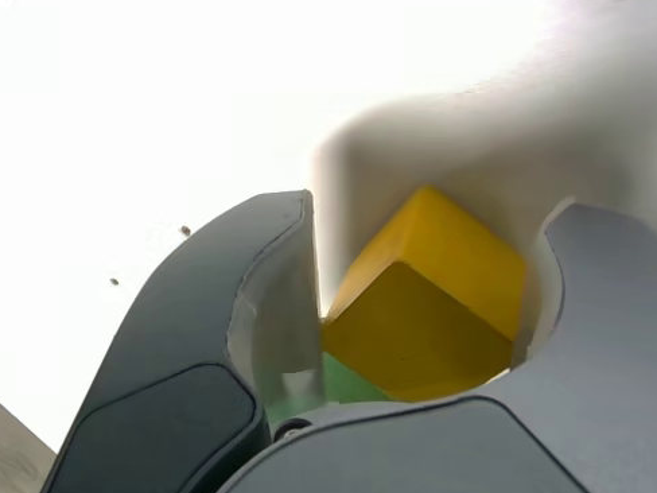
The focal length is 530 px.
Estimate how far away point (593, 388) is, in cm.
6.2
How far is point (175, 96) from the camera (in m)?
0.172
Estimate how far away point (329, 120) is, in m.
0.158
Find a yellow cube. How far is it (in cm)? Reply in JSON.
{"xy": [420, 321], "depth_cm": 13.5}
